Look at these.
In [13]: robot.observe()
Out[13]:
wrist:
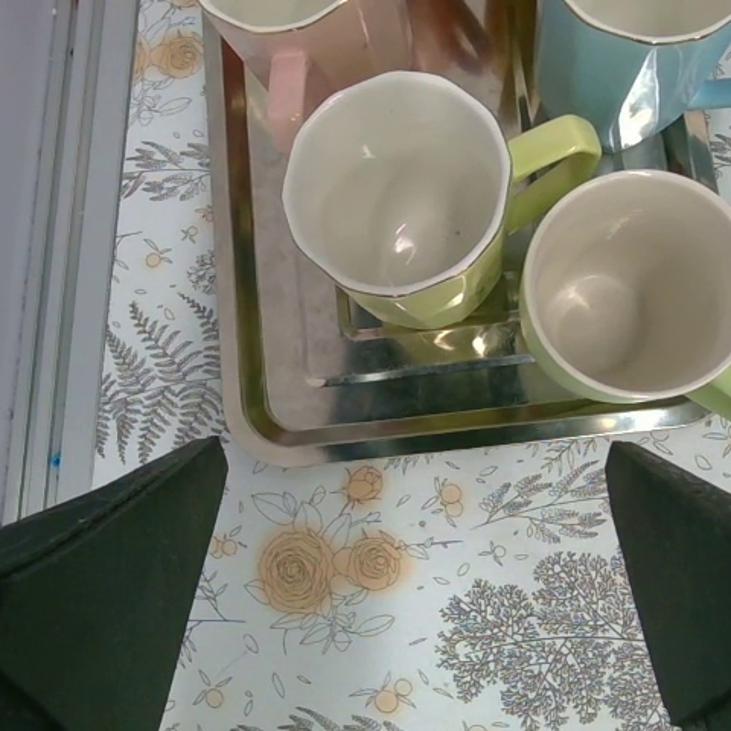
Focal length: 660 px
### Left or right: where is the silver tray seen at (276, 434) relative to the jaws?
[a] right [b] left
[b] left

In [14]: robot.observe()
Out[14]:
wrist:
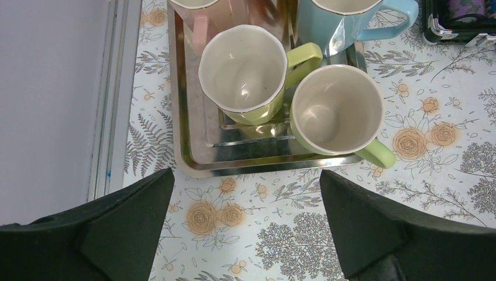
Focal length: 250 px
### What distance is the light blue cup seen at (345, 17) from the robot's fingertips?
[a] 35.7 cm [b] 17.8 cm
[b] 17.8 cm

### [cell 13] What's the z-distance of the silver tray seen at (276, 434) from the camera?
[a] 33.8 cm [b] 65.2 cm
[a] 33.8 cm

